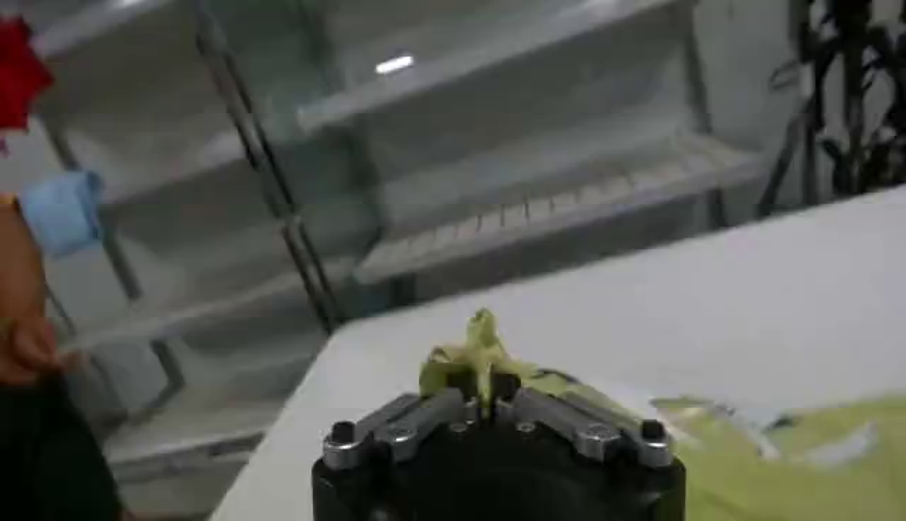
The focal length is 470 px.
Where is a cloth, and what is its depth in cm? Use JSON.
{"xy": [58, 205], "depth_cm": 113.8}
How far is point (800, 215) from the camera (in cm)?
51.6
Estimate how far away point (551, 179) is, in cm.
125.6
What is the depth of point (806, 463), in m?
0.25
